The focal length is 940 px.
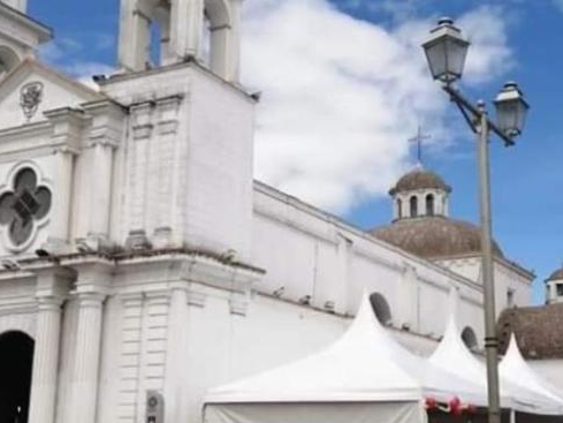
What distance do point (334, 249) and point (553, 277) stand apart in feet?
84.7

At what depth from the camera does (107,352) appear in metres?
24.5

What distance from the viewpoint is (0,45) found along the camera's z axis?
104 feet

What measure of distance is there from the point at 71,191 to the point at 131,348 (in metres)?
4.95

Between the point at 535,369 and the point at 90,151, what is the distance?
24.9 m

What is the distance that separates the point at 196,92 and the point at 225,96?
1348mm

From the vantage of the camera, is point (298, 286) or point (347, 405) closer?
point (347, 405)

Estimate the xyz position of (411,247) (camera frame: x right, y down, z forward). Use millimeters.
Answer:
(6829, 1875, 48960)

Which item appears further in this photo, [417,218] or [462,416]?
[417,218]

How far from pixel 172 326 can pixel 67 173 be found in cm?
556

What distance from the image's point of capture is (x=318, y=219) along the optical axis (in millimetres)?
32584

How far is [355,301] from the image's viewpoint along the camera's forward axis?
34.5 metres

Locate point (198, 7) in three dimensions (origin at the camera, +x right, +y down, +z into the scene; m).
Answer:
(-2.26, -5.60, 26.19)

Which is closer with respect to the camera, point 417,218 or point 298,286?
point 298,286

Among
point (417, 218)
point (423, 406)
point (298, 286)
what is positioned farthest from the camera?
point (417, 218)

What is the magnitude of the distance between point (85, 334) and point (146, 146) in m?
5.13

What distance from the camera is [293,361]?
28.2 m

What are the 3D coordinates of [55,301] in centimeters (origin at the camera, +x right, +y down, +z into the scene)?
(-586, 235, 2499)

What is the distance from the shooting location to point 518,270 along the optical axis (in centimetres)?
5027

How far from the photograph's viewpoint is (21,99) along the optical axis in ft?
92.3

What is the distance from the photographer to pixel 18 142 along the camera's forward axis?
27970 mm

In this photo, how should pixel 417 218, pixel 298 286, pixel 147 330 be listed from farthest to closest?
pixel 417 218 > pixel 298 286 > pixel 147 330

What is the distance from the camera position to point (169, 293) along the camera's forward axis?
23757 millimetres
